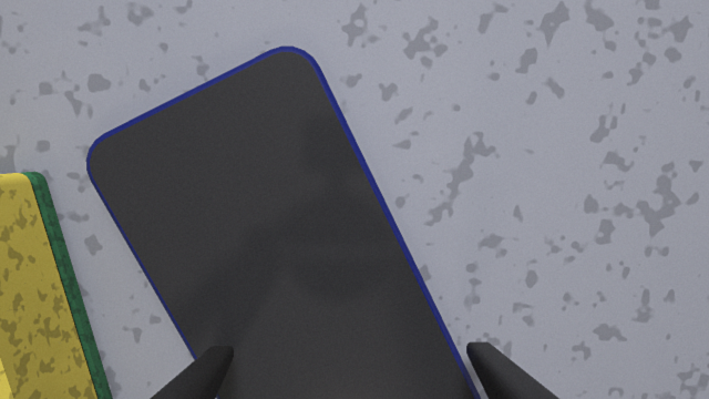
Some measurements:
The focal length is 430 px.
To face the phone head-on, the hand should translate 0.9 inches to the left and 1.3 inches up.
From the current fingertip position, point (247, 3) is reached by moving 1.2 inches to the left, 4.1 inches up and 0.5 inches forward.
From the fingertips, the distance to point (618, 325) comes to 3.6 inches.
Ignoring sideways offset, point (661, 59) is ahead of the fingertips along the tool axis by 0.6 inches.
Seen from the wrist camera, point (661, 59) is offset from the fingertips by 3.9 inches to the right.
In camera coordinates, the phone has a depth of 5.1 inches.
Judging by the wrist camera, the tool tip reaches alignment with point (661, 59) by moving up.
